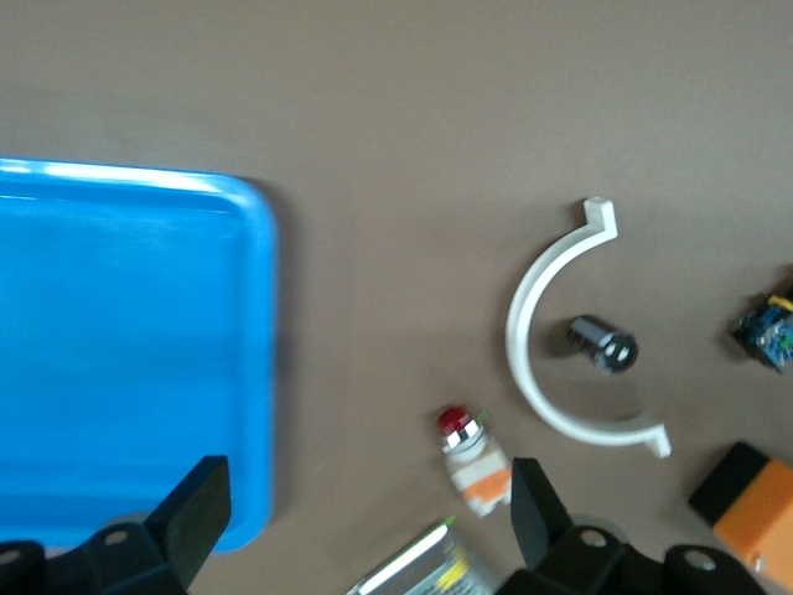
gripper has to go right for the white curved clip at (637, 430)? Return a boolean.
True
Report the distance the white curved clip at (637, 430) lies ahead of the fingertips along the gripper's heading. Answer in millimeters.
~188 mm.
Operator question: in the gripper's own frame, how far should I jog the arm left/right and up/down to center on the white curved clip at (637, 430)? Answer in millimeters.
Right by 186 mm; down by 50 mm.
